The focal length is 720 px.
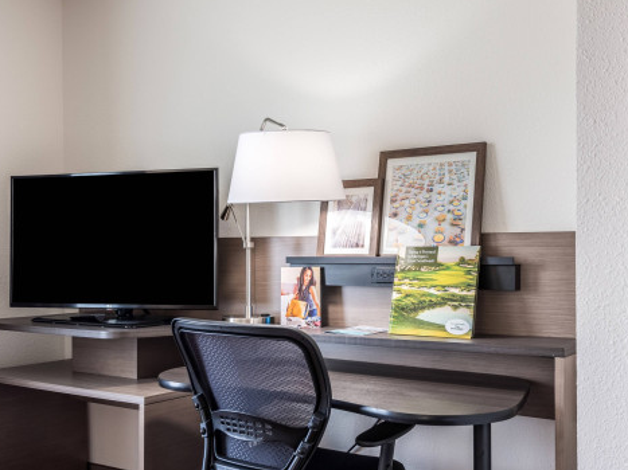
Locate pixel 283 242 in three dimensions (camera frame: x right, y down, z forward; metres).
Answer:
(-0.12, 0.03, 2.86)

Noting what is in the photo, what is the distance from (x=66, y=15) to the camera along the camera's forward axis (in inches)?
142

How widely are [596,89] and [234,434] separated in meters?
1.24

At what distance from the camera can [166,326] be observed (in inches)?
109

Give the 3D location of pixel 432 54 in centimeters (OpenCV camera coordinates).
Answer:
(41, -63, 252)

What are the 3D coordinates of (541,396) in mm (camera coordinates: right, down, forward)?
(703, 501, 2193)

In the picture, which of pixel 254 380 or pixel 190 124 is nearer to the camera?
pixel 254 380

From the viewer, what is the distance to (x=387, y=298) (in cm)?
253

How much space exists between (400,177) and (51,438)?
79.3 inches

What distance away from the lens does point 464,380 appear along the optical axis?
232cm

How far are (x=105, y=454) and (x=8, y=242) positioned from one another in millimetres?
1088

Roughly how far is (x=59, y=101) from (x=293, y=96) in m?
1.38

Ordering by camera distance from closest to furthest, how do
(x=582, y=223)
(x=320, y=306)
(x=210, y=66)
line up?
(x=582, y=223), (x=320, y=306), (x=210, y=66)

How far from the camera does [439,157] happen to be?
247 cm

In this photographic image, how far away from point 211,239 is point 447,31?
1.15 meters

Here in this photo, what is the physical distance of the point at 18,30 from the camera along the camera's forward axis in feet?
11.2

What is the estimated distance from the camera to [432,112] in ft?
8.25

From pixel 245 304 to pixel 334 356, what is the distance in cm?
53

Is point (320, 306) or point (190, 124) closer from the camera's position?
point (320, 306)

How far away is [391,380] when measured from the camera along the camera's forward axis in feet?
7.55

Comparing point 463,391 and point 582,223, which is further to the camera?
point 463,391

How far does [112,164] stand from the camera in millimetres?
3417

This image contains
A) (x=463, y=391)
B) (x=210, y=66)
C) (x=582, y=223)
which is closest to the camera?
(x=582, y=223)
